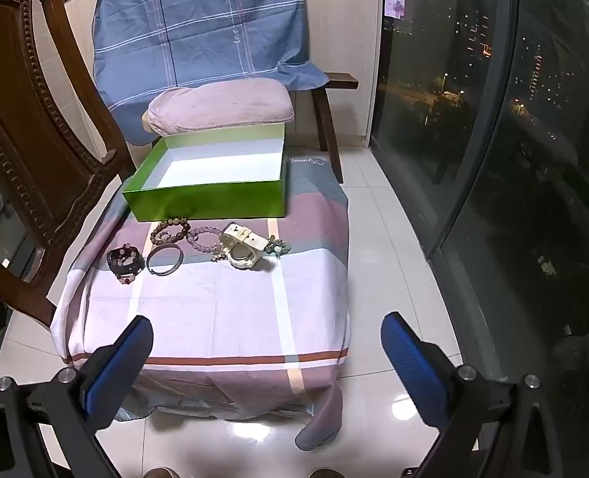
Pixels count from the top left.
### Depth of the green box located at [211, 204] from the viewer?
0.408 metres

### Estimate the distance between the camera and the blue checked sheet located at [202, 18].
0.793 metres

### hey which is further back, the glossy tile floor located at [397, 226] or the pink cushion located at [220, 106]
The glossy tile floor

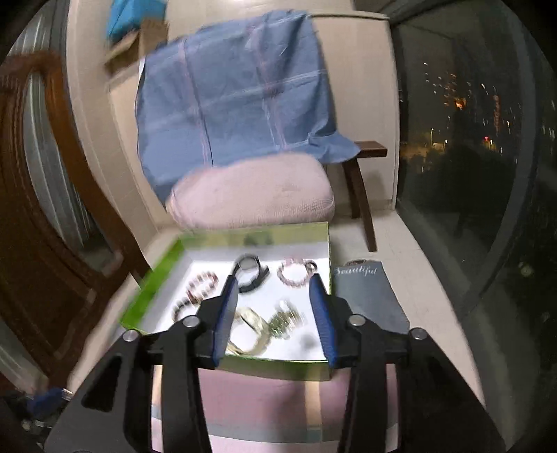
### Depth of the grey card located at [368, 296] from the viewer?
0.265 metres

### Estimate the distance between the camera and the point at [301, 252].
0.339 metres

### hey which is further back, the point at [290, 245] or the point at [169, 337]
The point at [290, 245]

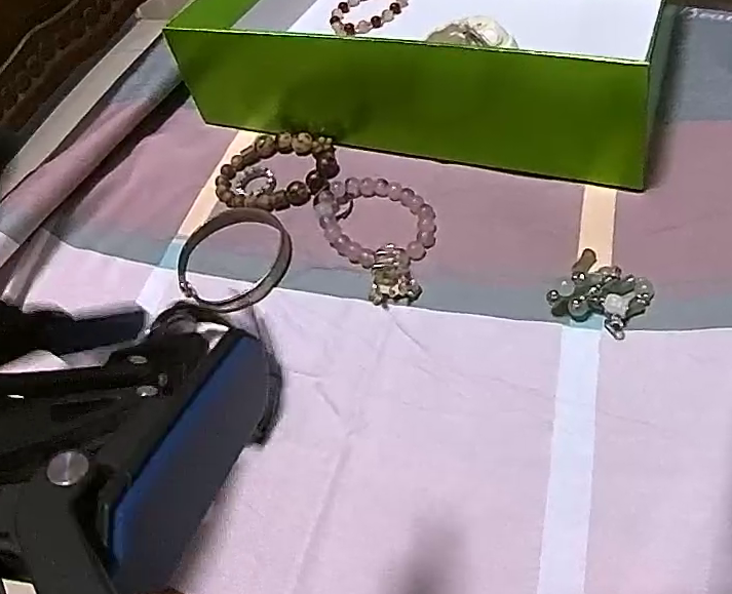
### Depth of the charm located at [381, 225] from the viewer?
0.299 metres

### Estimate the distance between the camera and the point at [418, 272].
0.277 metres

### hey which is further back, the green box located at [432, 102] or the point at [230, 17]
The point at [230, 17]

